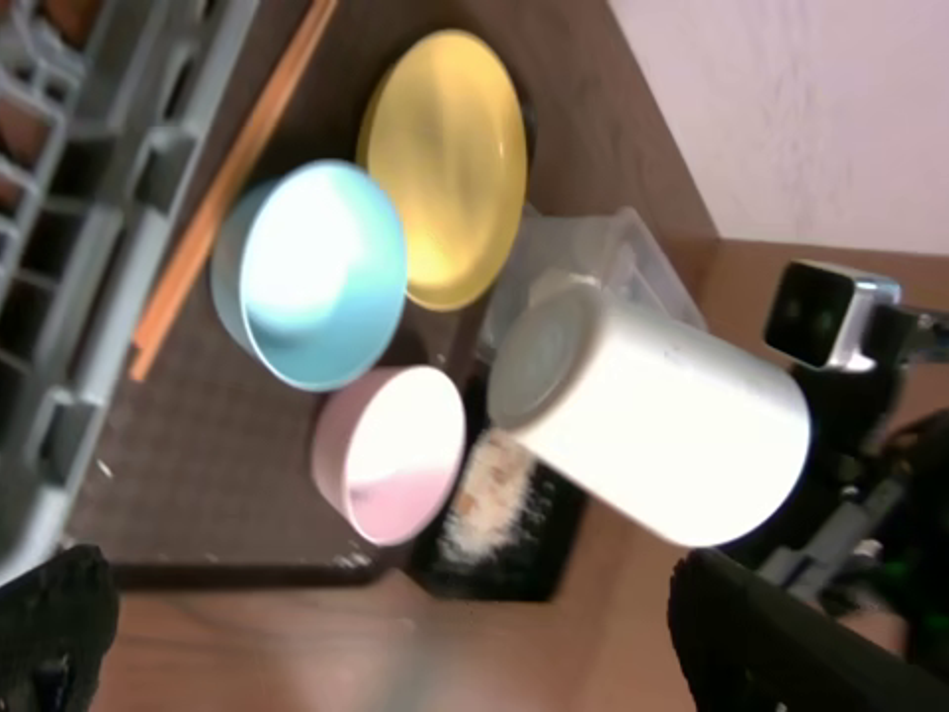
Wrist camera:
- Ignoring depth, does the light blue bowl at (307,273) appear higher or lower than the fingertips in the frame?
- higher
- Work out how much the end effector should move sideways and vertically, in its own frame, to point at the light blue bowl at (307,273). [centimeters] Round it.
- 5 centimeters left; 5 centimeters down
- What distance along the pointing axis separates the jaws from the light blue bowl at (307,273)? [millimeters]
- around 299 millimeters
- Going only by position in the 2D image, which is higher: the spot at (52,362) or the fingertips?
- the spot at (52,362)
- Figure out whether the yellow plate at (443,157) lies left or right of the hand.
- right
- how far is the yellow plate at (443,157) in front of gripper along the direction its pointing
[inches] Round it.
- around 16 inches
